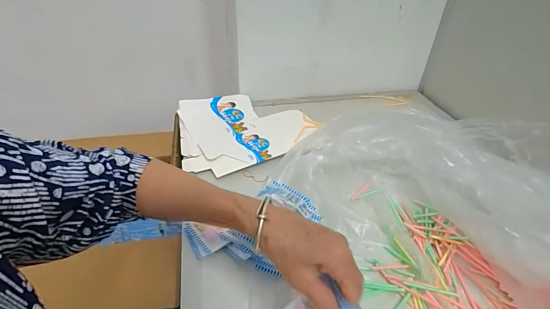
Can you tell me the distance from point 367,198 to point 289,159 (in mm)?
145

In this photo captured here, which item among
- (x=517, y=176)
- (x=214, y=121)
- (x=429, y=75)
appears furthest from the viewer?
(x=429, y=75)

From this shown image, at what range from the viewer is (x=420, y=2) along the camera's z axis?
75.2 cm

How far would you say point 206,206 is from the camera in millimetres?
301

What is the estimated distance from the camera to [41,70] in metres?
0.950

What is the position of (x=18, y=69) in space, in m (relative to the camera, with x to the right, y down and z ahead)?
(-0.778, -0.257, 0.925)

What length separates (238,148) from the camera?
1.968 feet

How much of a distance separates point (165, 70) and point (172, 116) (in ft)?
0.521

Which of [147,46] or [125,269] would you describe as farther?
[147,46]

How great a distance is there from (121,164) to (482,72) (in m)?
0.969

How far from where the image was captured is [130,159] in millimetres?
334

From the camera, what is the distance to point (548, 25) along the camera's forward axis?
30.11 inches

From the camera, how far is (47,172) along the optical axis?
0.237 metres

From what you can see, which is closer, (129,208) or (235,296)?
(129,208)

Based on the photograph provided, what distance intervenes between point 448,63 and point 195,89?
2.540 feet

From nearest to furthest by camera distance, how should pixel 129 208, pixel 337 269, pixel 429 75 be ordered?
pixel 337 269 → pixel 129 208 → pixel 429 75

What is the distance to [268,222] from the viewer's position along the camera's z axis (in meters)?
0.269

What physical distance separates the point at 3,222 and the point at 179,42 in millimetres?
867

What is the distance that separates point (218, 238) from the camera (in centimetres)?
42.5

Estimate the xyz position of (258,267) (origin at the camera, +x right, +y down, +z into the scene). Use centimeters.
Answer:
(-2.1, 14.9, 40.2)

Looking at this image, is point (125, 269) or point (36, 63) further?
point (36, 63)

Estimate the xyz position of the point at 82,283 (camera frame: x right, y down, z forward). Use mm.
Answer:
(-303, 203, 480)

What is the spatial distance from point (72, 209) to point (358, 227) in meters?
0.362
